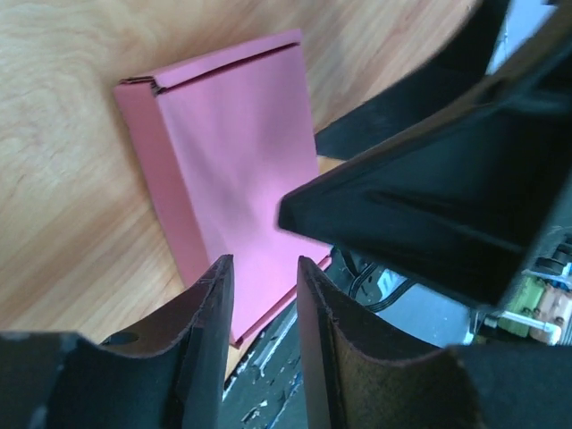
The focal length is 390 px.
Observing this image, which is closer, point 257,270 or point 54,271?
point 54,271

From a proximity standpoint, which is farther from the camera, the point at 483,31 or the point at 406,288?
the point at 406,288

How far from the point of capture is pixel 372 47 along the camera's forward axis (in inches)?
10.65

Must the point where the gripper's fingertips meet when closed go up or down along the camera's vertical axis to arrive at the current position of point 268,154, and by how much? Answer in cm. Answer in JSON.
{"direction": "up", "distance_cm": 4.6}

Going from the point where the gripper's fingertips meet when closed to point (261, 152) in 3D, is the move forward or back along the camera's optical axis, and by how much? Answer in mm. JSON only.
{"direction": "forward", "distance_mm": 22}

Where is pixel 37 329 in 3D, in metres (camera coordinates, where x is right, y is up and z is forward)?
(-0.090, -0.042, 0.134)

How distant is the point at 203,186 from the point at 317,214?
4.6 cm

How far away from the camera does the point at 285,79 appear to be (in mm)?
173

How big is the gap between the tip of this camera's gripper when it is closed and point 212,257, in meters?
0.026

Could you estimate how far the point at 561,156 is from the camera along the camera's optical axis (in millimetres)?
105

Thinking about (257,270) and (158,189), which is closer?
(158,189)

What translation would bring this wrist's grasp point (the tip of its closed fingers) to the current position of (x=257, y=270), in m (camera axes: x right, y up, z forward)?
(-0.005, -0.008, 0.037)

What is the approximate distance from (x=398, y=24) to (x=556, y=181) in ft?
0.750

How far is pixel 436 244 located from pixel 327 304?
0.177ft

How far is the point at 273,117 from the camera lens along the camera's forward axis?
0.172 m

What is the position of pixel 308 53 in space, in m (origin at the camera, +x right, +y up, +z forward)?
(0.013, 0.091, 0.220)

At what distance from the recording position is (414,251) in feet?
0.444

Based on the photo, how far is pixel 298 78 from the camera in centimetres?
18.0

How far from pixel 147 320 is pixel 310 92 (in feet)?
0.585

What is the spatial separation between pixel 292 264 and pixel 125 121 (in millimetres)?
109

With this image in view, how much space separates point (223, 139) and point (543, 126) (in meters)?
0.105

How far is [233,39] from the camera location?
0.177m

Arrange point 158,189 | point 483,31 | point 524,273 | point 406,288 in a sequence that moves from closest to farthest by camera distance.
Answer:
point 524,273
point 158,189
point 483,31
point 406,288

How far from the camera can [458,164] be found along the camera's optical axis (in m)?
0.118

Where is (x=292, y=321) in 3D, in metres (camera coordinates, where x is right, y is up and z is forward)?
(0.004, -0.072, 0.260)

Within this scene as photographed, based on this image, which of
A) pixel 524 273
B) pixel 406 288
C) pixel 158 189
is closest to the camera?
pixel 524 273

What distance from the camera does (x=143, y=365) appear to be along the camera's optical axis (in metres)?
0.041
